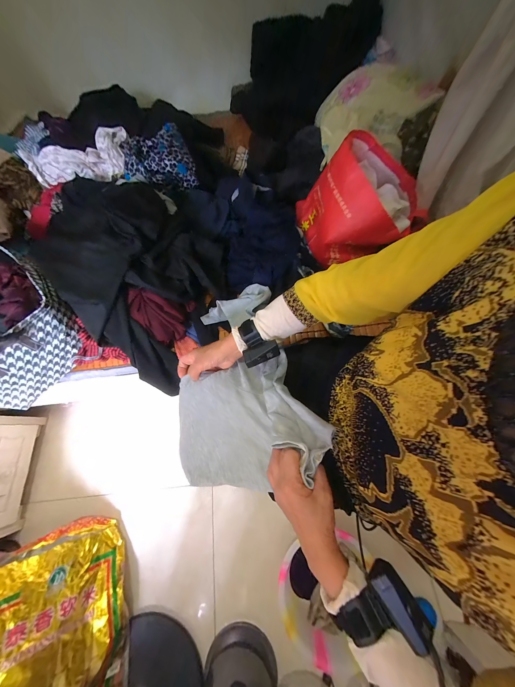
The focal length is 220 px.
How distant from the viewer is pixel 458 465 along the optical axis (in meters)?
0.187

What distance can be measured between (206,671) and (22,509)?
3.143 feet

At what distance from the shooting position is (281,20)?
96.9cm

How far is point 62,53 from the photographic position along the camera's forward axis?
3.847 feet

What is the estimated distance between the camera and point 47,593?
27.89 inches

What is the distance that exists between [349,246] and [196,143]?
83.6cm

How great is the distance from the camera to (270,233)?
67.3cm

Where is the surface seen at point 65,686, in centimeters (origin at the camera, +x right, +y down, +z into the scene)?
(-55.5, 99.1, 62.6)

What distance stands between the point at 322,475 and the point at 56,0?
2.190 meters

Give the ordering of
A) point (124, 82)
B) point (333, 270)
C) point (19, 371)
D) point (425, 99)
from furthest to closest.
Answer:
point (124, 82)
point (425, 99)
point (19, 371)
point (333, 270)

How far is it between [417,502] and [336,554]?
146 millimetres

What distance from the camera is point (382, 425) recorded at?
272 millimetres

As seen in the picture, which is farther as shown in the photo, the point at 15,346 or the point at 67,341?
the point at 67,341

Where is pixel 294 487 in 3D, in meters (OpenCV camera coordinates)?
(0.054, 0.209, 0.315)

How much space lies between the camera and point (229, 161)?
3.320 feet

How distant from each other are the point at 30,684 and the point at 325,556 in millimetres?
1011

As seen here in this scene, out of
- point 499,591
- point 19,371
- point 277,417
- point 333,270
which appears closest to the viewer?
point 499,591

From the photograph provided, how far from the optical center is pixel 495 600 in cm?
15.9

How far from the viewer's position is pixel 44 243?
1.692 ft

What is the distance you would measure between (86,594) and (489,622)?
1174mm

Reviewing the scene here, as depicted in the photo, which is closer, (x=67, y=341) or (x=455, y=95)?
(x=455, y=95)

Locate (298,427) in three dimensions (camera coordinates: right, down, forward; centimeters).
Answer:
(7.4, 14.8, 38.3)

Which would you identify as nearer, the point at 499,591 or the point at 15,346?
the point at 499,591
